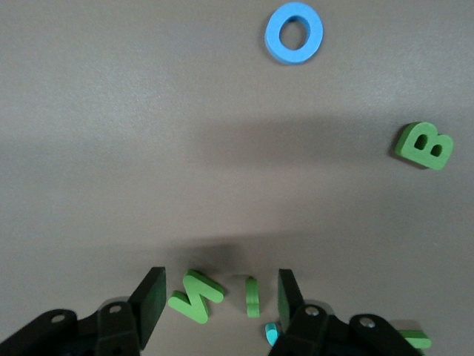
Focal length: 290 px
- lateral and vertical gripper move to the green zigzag letter at (196,295): 0.020 m left / 0.020 m down
- end effector approach distance the green zigzag letter at (196,295): 0.034 m
